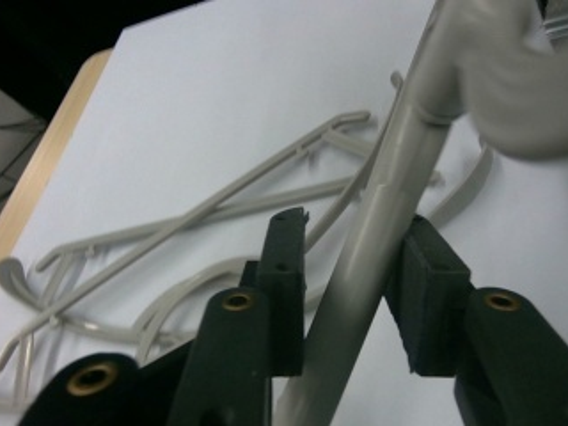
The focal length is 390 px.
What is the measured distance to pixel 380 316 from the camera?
0.227 meters

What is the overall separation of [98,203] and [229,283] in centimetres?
18.9

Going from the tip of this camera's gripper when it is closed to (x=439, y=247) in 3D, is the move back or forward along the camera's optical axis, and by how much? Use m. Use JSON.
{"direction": "back", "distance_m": 0.031}

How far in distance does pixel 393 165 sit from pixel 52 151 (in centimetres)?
54.4

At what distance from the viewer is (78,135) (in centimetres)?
47.0

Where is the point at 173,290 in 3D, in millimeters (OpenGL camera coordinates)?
(-82, -58, -295)

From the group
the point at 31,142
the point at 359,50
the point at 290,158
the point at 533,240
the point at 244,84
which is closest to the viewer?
the point at 533,240

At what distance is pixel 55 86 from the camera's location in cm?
135.6

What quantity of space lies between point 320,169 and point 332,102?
0.071 m

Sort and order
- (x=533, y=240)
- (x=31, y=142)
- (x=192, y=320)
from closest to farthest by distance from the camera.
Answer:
(x=533, y=240), (x=192, y=320), (x=31, y=142)

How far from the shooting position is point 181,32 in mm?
502

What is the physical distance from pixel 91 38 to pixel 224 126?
112.5 centimetres

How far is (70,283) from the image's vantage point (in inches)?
13.77

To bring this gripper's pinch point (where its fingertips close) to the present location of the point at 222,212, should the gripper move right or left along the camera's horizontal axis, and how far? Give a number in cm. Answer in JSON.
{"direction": "left", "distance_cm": 6.7}

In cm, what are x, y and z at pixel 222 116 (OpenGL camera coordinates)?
(-5.9, 9.5, -38.3)

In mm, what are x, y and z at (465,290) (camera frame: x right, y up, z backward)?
(35, -15, -72)

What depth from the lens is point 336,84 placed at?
0.341m

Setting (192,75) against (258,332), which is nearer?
(258,332)

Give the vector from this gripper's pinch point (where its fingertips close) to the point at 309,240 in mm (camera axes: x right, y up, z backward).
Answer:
(0, -11, -154)

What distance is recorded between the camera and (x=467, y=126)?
0.877 ft

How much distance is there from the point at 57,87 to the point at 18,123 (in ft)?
1.266

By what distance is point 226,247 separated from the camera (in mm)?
300

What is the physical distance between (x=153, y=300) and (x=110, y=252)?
0.080 meters

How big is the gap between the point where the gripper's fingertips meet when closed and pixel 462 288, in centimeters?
4.4

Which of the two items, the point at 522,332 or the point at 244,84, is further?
the point at 244,84

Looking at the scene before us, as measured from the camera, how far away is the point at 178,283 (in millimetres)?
298

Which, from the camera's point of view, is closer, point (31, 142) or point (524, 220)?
point (524, 220)
